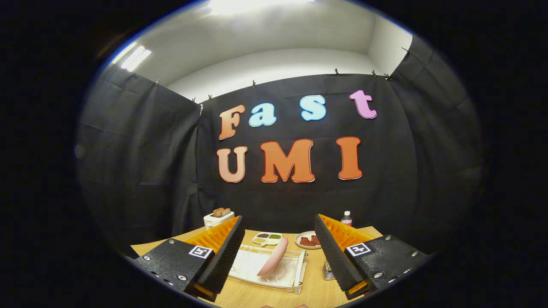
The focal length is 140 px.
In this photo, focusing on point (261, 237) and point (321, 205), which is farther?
point (321, 205)

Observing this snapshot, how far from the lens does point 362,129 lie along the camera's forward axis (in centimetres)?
75.4

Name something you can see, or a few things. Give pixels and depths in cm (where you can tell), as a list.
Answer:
- white toaster [216, 218]: 61.4 cm
- pink plate [273, 256]
- red label [347, 219]: 55.3 cm
- small metal wire basket [328, 272]
- wooden table [317, 291]
- white wire dish rack [295, 276]

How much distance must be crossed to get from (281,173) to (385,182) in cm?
66.2

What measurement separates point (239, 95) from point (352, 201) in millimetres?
1271

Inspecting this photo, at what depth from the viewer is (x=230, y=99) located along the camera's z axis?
111.1cm

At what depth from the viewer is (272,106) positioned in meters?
0.969

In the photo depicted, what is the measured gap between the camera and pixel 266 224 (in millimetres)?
836

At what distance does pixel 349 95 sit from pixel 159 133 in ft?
4.868

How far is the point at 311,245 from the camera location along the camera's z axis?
516mm

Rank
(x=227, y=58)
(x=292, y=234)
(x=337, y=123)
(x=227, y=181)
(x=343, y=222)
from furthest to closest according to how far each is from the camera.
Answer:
(x=227, y=58)
(x=227, y=181)
(x=337, y=123)
(x=292, y=234)
(x=343, y=222)

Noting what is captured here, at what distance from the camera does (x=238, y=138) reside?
3.292ft

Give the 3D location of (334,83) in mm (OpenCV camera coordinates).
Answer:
(431, -666, 859)

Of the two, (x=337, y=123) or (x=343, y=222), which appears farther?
(x=337, y=123)

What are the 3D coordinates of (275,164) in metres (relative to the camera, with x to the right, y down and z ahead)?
(-0.016, 0.032, 0.881)

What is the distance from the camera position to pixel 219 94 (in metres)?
1.235

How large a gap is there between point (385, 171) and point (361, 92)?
659 mm

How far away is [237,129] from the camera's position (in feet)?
3.350
